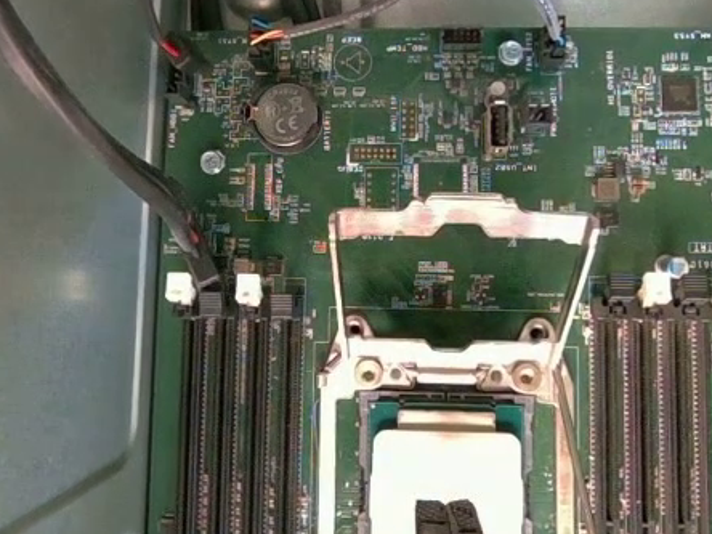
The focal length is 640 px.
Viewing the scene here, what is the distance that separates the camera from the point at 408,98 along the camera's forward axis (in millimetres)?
200

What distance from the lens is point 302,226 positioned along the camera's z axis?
0.20 m

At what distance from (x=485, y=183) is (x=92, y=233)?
0.11 meters

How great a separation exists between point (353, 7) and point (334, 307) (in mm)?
106

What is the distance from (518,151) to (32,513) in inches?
6.32

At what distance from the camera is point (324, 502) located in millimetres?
196

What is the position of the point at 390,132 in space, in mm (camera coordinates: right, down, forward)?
(11, -43, 200)

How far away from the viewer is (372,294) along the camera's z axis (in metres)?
0.20

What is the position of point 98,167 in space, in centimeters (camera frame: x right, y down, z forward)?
(-6.8, -2.7, 16.9)

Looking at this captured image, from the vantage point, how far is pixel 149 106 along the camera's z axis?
19.8 centimetres

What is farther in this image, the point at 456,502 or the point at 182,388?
the point at 182,388

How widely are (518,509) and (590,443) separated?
0.096ft

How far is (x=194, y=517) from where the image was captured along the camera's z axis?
197 mm

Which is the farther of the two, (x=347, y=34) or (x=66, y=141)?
(x=347, y=34)

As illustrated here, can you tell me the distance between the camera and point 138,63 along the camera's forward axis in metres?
0.19

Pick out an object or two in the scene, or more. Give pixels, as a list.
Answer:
- cpu cover (454,217)

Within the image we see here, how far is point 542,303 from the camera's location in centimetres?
19.4

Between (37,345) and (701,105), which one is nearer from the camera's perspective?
(37,345)
